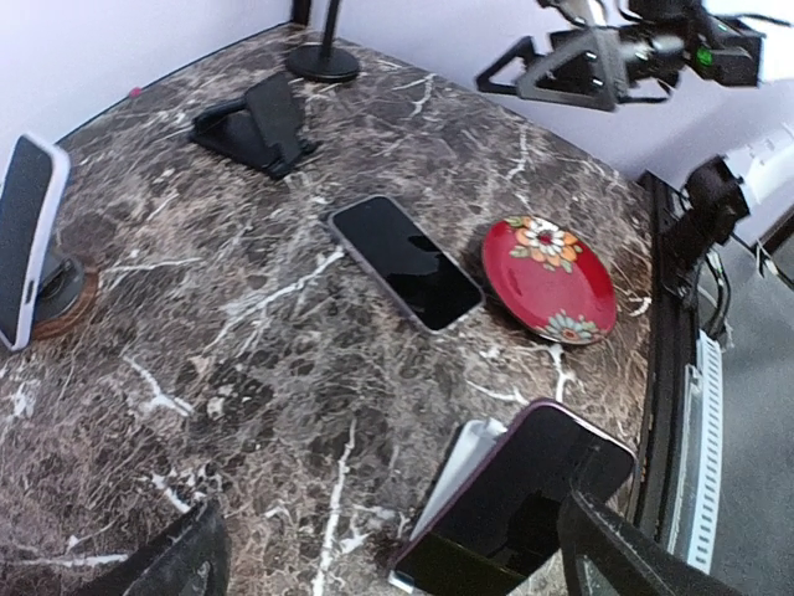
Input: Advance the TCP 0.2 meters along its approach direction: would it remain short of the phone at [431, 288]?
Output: yep
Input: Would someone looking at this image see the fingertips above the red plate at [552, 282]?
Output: Nope.
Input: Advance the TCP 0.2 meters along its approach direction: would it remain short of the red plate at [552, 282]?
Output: yep
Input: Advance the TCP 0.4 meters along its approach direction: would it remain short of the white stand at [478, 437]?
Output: nope
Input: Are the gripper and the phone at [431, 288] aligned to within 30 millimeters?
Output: nope
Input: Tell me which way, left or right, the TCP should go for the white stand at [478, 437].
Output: The side of the gripper that the white stand at [478, 437] is on is the right.
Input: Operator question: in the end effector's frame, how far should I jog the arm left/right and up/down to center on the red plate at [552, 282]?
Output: The sideways and vertical offset from the gripper's axis to the red plate at [552, 282] is 163 millimeters right and 63 millimeters down.
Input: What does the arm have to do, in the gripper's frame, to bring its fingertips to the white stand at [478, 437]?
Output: In the end effector's own frame, reaching the white stand at [478, 437] takes a move of 65 millimeters right, 131 millimeters down and 173 millimeters forward.
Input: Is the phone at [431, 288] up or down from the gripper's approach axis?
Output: To aim directly at the phone at [431, 288], the end effector must shift, in its own frame, down.
